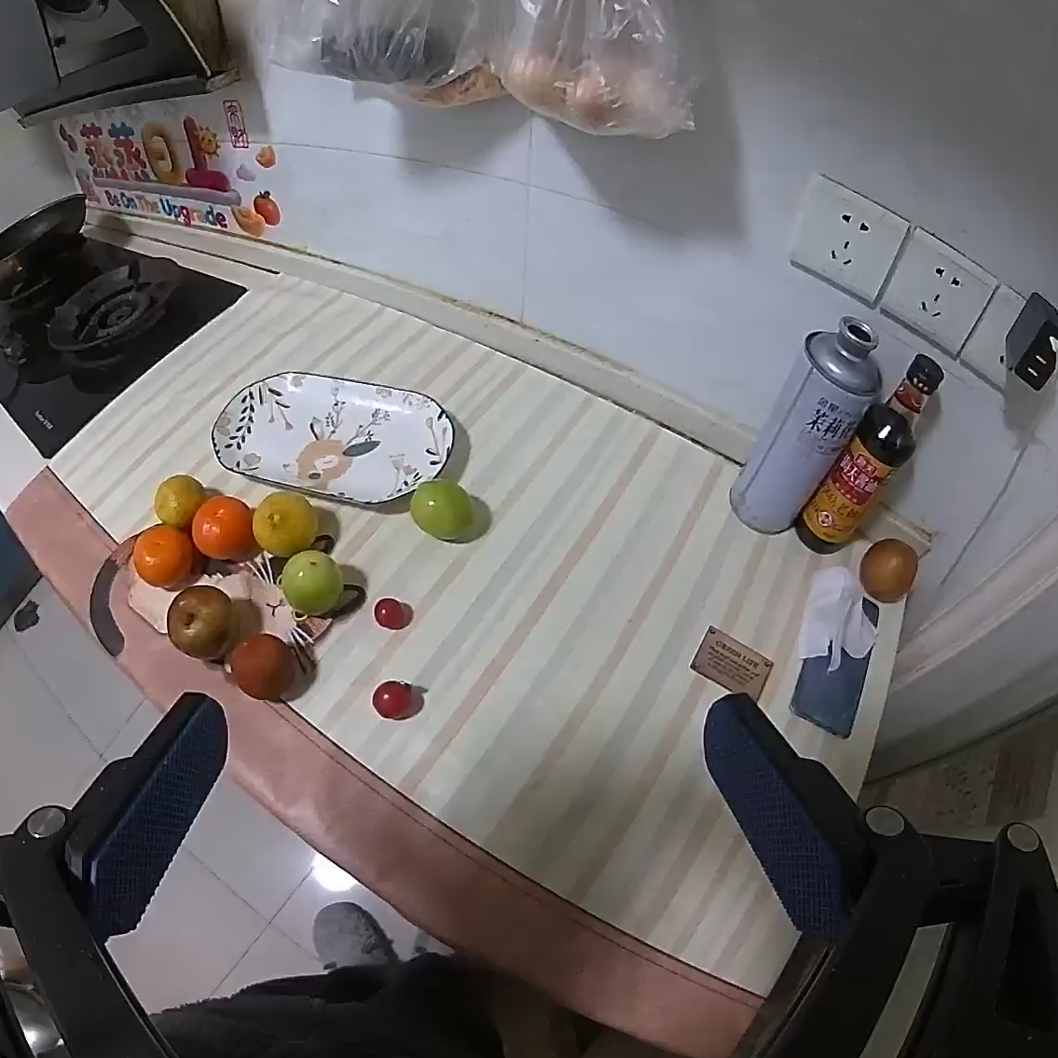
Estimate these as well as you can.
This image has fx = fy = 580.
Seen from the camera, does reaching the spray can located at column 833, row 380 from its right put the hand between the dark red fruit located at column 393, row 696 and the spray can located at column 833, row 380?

No

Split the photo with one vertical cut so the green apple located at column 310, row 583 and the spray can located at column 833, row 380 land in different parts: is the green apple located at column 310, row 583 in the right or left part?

Left

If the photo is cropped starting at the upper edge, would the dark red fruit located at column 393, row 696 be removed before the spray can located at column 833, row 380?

No

